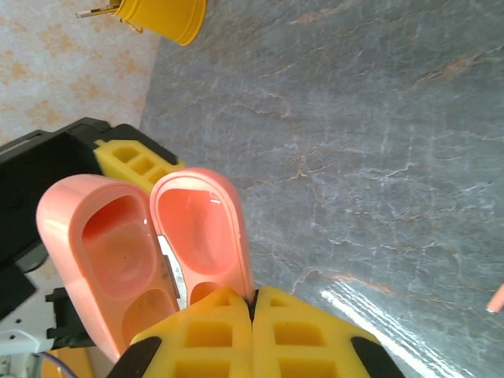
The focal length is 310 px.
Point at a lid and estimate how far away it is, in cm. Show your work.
Pixel: (197, 212)
Opposite edges: (170, 245), (245, 230)
Apparent size = √((245 - 170)² + (245 - 230)²) = 76 px
Real size ≈ 2.0 cm
Distance from the camera = focal length · real size / apparent size = 310 · 2.0 / 76 = 8.2 cm
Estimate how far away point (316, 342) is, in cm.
7.1
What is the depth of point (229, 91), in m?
0.409
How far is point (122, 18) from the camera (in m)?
0.440
